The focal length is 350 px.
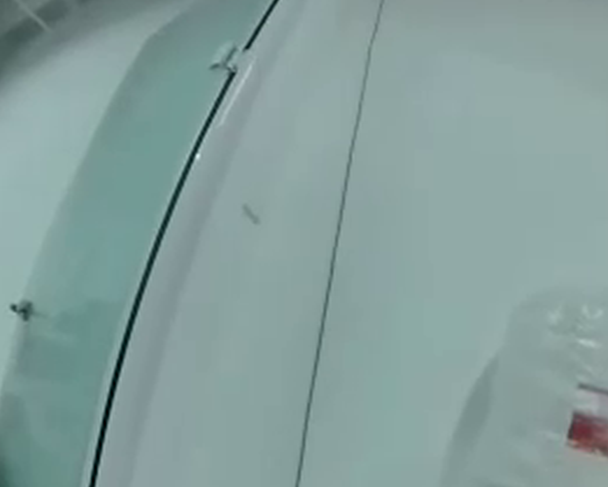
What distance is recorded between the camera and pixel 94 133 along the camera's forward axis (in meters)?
1.453

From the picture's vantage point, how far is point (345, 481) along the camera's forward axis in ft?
2.062

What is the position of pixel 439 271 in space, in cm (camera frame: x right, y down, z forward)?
(30.8, 5.3, 78.3)

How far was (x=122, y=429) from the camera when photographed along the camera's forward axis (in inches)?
22.84

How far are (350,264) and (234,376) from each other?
1.296 ft

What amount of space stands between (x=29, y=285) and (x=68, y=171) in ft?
1.758

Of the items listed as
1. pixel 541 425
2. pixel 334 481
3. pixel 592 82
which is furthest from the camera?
pixel 592 82

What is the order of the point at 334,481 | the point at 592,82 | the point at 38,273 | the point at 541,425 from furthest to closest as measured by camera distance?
the point at 38,273 → the point at 592,82 → the point at 334,481 → the point at 541,425

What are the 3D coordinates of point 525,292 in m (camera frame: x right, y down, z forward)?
(0.494, 0.083, 0.706)

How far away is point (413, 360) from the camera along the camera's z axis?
2.327 ft

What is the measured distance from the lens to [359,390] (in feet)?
2.334

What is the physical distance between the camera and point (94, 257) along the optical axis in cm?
85.5

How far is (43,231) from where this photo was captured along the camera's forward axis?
4.450ft

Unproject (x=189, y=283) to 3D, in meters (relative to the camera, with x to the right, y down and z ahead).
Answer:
(-0.248, 0.078, 0.760)

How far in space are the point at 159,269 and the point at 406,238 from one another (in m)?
0.551

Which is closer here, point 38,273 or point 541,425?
point 541,425

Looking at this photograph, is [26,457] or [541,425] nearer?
[541,425]

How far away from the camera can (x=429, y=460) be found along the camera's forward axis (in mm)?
602

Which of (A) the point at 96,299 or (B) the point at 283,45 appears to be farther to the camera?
(B) the point at 283,45

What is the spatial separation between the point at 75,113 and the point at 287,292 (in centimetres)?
157.6

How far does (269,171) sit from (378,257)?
376 mm

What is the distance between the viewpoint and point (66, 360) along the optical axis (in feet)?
2.469

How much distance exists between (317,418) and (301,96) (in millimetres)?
899
